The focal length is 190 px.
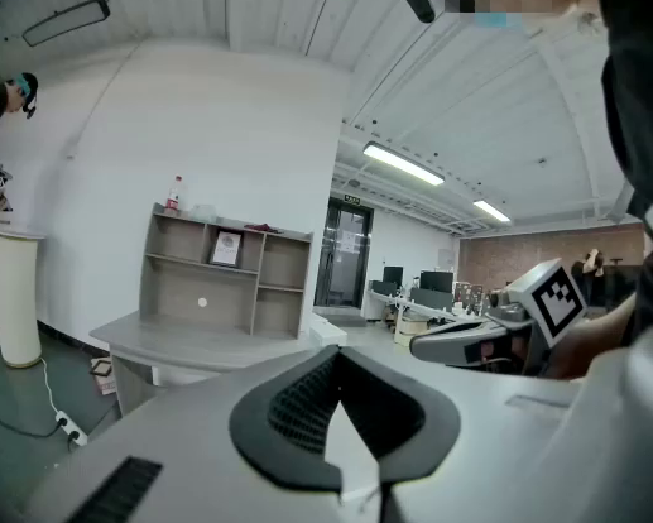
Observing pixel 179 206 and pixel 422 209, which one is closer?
pixel 179 206

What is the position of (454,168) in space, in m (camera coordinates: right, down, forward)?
(1.988, -1.432, 2.426)

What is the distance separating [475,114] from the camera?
4.414 feet

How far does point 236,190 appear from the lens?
1.032m

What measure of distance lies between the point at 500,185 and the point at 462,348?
3.802 m

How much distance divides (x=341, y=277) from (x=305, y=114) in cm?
317.1

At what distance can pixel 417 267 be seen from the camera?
446.8 centimetres

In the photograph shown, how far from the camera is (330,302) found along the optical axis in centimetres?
388.4

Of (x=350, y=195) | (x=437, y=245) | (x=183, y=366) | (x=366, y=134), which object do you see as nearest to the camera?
(x=183, y=366)

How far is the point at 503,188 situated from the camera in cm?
243.4

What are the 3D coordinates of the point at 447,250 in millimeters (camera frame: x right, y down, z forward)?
(3403, -273, 4792)

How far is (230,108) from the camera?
0.983 metres

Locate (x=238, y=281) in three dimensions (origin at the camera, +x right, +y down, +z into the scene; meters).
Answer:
(-0.510, 0.116, 1.046)

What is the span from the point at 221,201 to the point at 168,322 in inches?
28.95

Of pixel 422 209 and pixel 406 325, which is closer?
pixel 406 325

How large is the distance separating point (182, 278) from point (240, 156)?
2.658ft

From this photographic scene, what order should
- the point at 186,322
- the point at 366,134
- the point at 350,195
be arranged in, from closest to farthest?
the point at 186,322 < the point at 366,134 < the point at 350,195

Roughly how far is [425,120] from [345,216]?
8.087 ft

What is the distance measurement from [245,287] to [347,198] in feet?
10.390

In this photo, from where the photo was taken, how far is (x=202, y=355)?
64.4 centimetres

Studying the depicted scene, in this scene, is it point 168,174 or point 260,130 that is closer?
point 168,174

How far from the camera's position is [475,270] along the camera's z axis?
13.740 ft

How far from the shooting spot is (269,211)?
3.600ft
